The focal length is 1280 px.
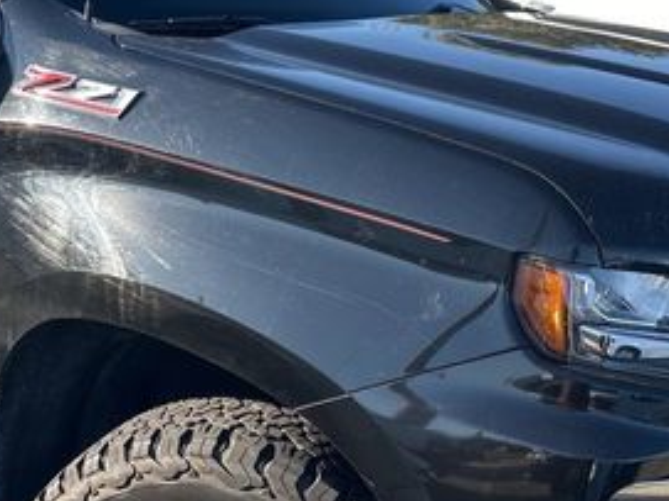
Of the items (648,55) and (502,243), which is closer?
(502,243)

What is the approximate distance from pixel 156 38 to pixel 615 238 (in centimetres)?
98

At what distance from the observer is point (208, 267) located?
197 cm

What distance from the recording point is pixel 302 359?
1875 mm

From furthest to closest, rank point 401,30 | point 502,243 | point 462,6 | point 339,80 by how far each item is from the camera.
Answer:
point 462,6 > point 401,30 > point 339,80 > point 502,243

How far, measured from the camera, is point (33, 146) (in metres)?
2.24

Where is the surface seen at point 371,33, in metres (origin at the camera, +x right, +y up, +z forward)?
(0.07, 0.44, 2.59)

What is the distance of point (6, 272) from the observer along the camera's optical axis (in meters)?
2.26

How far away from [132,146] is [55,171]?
0.18 metres

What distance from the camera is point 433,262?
180cm

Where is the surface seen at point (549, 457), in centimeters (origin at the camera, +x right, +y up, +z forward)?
(28, -27, 170)

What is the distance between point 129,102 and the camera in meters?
2.14

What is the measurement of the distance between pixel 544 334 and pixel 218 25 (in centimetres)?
107

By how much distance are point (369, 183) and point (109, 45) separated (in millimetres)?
650

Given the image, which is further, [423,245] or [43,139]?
[43,139]

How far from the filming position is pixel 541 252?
173cm

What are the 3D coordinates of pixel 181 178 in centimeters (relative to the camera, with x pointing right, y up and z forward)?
(-25, 12, 204)

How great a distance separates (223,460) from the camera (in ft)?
6.62

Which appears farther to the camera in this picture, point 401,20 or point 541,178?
point 401,20

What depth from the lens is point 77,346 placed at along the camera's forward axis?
2.31m

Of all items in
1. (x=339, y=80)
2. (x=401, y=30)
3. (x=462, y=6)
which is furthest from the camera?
(x=462, y=6)

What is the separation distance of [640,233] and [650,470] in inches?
12.2

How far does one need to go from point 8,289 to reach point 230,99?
22.1 inches
